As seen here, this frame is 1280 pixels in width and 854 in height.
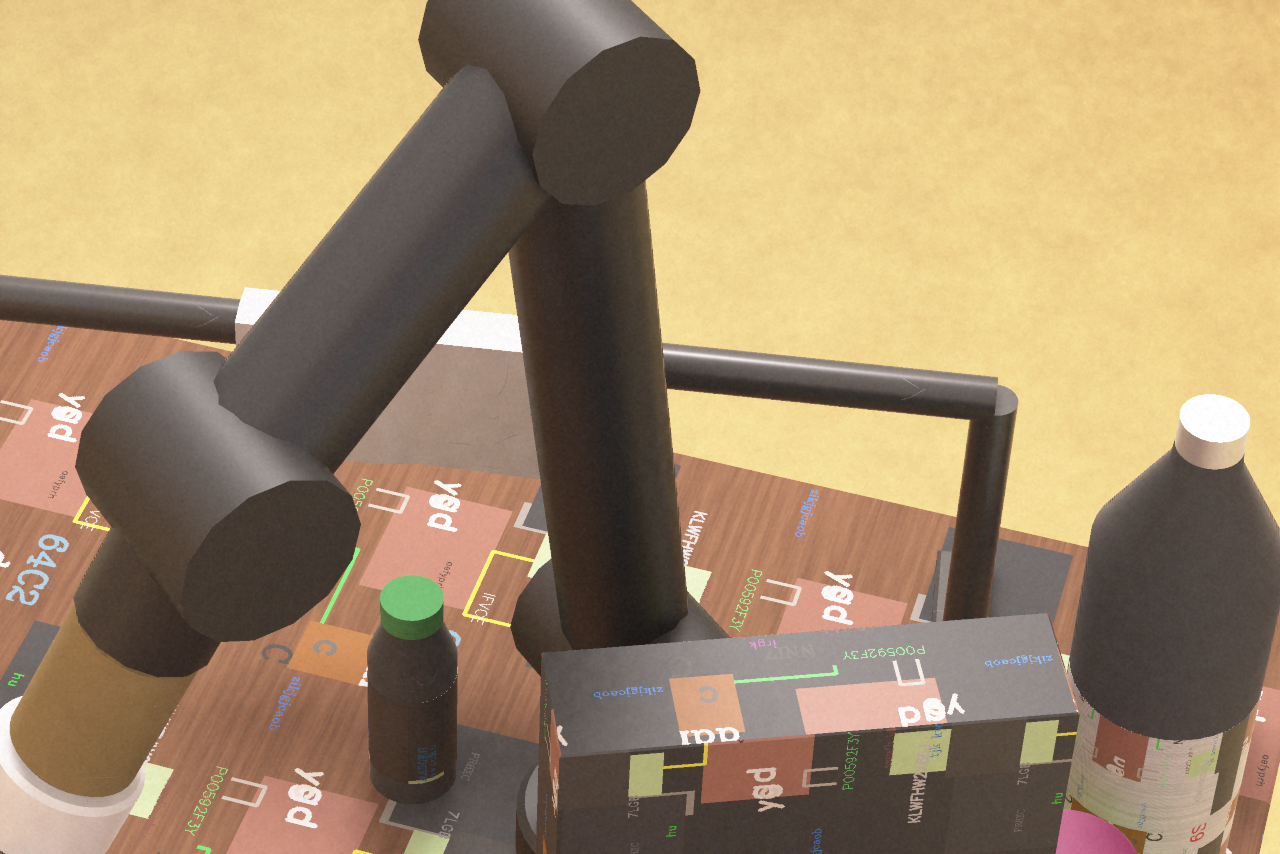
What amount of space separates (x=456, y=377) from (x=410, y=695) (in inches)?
6.02

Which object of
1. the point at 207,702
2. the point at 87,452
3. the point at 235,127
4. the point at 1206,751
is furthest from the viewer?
the point at 235,127

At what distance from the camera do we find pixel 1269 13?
3.580m

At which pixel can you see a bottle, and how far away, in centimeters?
(1175,639), 161.8 centimeters

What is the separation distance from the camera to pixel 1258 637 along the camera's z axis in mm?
1633

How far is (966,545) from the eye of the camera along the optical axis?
71.63 inches

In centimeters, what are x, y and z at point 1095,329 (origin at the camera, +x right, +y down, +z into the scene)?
(39.6, -8.5, 323.5)

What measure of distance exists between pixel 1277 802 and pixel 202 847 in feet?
4.138

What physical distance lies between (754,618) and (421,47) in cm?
54.9

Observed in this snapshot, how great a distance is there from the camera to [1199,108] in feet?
11.377

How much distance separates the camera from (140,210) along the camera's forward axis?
3.304m

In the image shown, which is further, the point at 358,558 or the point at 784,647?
the point at 358,558

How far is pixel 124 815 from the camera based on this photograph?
4.866ft

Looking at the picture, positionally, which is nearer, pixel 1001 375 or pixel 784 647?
pixel 784 647

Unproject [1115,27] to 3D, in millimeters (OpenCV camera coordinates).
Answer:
(454, -382, 3555)

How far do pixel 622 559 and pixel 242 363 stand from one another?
0.275m

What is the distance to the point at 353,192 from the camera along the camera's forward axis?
3.333 meters

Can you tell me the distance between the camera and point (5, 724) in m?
1.477
